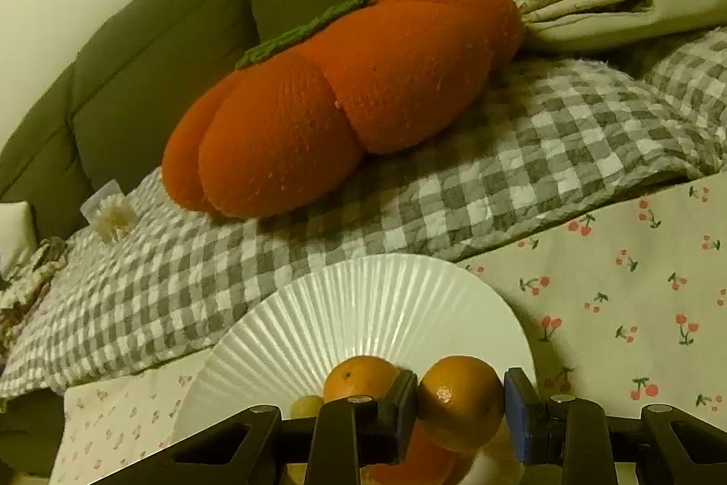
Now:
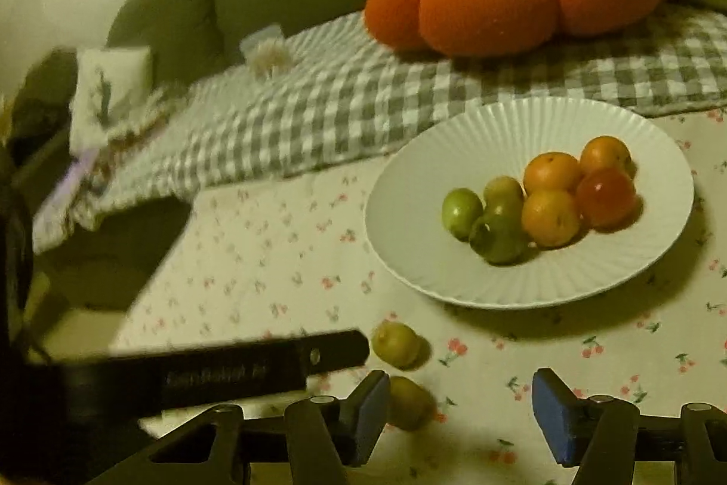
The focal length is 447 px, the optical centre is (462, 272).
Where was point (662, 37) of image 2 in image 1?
[502, 121]
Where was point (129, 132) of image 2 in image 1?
[15, 302]
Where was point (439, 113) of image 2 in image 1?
[250, 292]
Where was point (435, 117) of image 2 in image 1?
[247, 297]
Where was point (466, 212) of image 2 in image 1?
hidden
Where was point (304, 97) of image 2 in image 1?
[132, 279]
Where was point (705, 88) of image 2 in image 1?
[561, 186]
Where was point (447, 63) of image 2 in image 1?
[253, 222]
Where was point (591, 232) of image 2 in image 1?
hidden
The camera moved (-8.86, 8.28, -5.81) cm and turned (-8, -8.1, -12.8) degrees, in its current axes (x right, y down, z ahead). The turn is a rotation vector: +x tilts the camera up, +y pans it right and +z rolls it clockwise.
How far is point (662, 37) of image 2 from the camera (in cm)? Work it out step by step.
In image 1: (502, 121)
Lens distortion: too large to triangulate
Depth by eye ≈ 35.0 cm
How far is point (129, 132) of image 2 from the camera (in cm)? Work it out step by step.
In image 1: (15, 302)
Lens distortion: too large to triangulate
Depth by eye ≈ 72.4 cm
